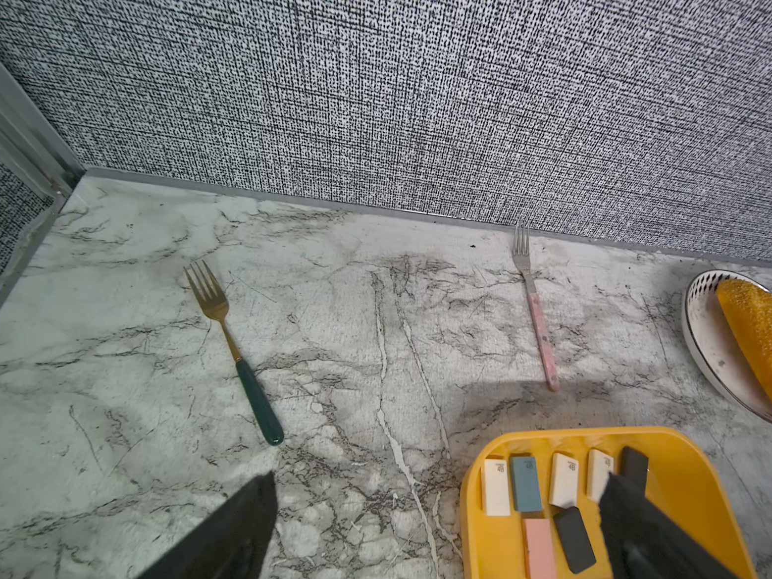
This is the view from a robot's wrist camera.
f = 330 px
1. I want to know the distance between the gripper fingertips and the pink-handled fork seen at x=521, y=238.
(1) 15 centimetres
(2) 41 centimetres
(3) 24 centimetres
(4) 9 centimetres
(2) 41 centimetres
2. I want to know the distance between the gripper fingertips and the green-handled fork seen at x=210, y=295.
(1) 105 centimetres
(2) 185 centimetres
(3) 59 centimetres
(4) 34 centimetres
(4) 34 centimetres
